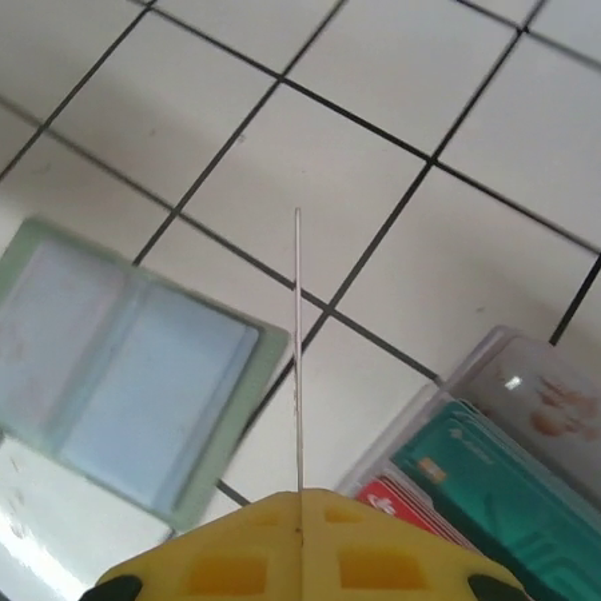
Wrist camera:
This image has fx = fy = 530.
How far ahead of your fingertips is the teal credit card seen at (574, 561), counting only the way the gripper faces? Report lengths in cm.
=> 6.0 centimetres.
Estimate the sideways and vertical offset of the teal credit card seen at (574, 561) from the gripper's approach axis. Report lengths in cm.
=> Right 9.8 centimetres / down 8.4 centimetres.
